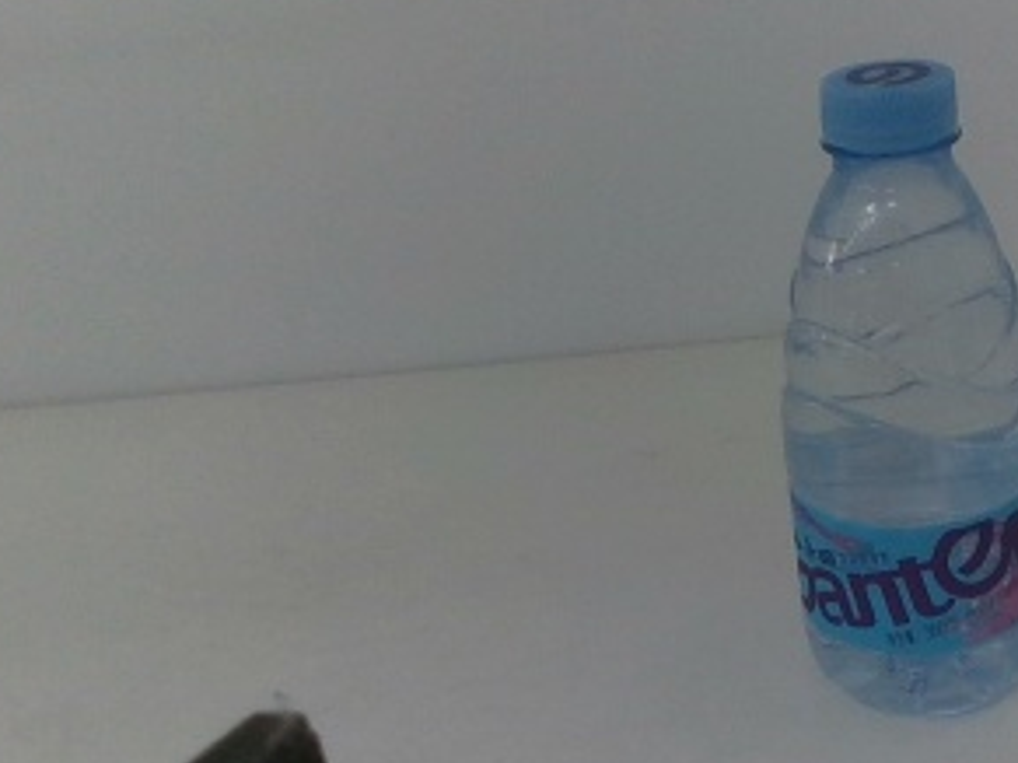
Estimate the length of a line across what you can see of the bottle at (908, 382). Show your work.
True size ~ 16.3 cm
Edge pixels: (895, 61), (923, 711)
Apparent size = sqrt((923 - 895)**2 + (711 - 61)**2) = 651 px
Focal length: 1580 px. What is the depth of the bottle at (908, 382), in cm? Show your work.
Depth = focal length * true size / apparent size = 1580 * 16.3 / 651 = 39.6 cm
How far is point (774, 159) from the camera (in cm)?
61.8
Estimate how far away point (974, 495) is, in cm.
37.9
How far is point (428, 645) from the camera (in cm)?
46.7
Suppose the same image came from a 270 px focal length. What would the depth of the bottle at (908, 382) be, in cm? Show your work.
Depth = focal length * true size / apparent size = 270 * 16.3 / 651 = 6.8 cm
